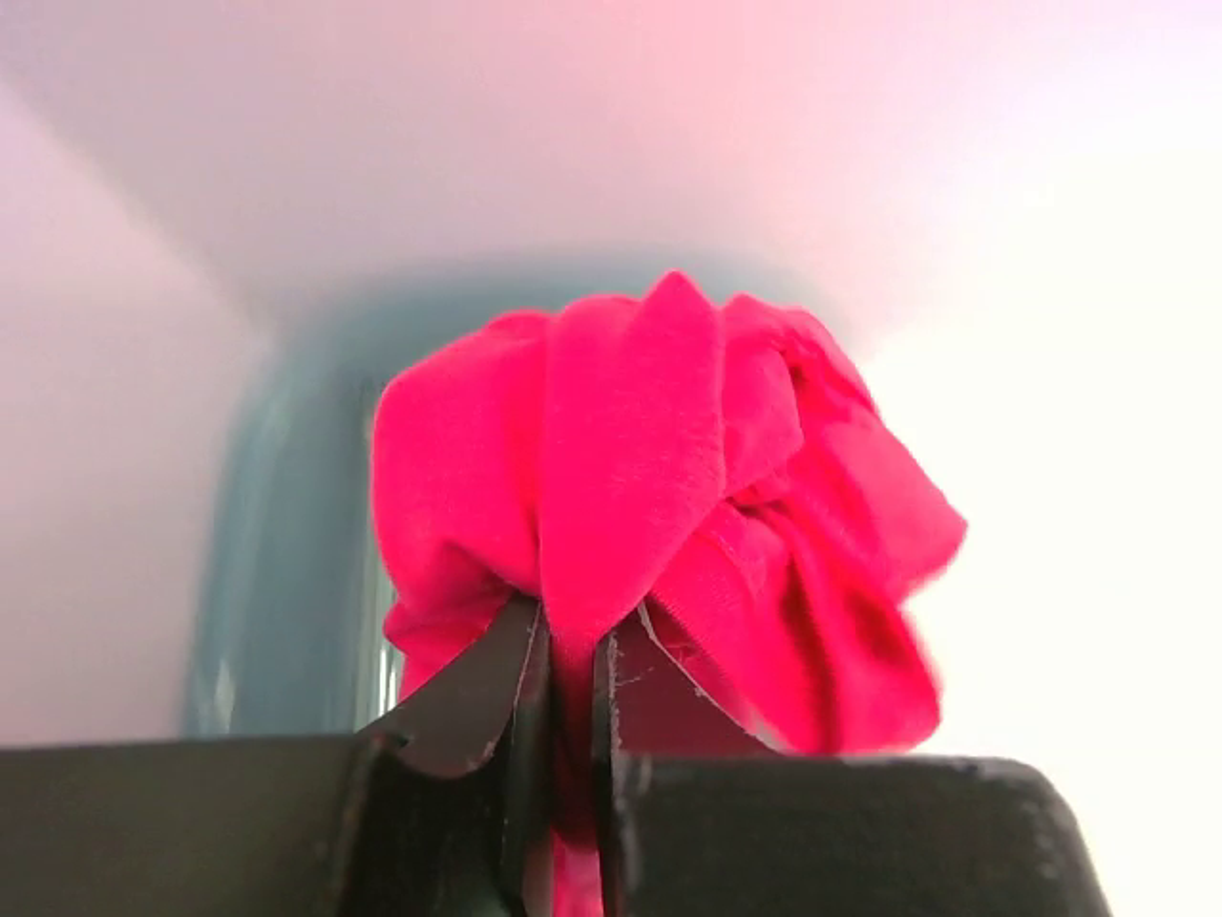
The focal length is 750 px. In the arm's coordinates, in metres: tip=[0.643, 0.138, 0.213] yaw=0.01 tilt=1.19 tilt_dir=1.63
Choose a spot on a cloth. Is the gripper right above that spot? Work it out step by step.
Cloth: pixel (673, 449)
Where the gripper would land: (582, 587)
Error right in the image: about 0.020 m
Error up in the image: about 0.015 m
Image right, in the arm's axes = (cos(yaw), sin(yaw)) = (cos(0.01), sin(0.01)) = (1.000, 0.010)
Image up, in the arm's axes = (-sin(yaw), cos(yaw)) = (-0.010, 1.000)
Move = error right * image right + error up * image up = 0.020 * (1.000, 0.010) + 0.015 * (-0.010, 1.000) = (0.020, 0.015) m
Target = tip + move = (0.643, 0.138) + (0.020, 0.015) = (0.663, 0.153) m
Distance to move = sqrt(0.020^2 + 0.015^2) = 0.025 m
Lined up (within 0.02 m)? 0.025 >= 0.02, so no
